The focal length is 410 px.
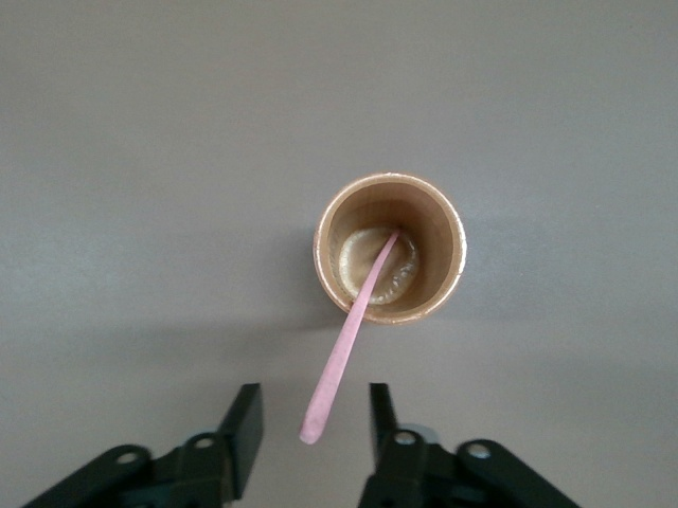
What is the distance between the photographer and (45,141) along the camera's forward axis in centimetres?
35.3

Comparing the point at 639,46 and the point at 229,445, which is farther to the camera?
the point at 639,46

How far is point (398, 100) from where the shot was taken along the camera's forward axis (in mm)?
339

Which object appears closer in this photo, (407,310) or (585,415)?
(407,310)

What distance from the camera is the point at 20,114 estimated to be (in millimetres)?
357

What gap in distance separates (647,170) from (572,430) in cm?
21.2

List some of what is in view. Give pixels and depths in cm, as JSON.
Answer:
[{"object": "orange-brown cup", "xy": [457, 265], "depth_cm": 20.2}]

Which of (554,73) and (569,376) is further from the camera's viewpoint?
(554,73)

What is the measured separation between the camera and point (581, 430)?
1.014 ft

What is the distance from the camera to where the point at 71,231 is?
0.34 m

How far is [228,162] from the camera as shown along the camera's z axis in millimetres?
343

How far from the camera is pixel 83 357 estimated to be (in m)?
0.34

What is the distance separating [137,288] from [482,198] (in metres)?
0.29

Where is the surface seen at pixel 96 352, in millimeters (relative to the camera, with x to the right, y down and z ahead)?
(-201, 80, 335)

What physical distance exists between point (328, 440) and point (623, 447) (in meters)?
0.22

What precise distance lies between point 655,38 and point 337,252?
317 millimetres

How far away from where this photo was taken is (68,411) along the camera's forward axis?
331mm

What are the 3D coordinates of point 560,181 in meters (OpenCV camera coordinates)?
(0.176, -0.059, 0.326)
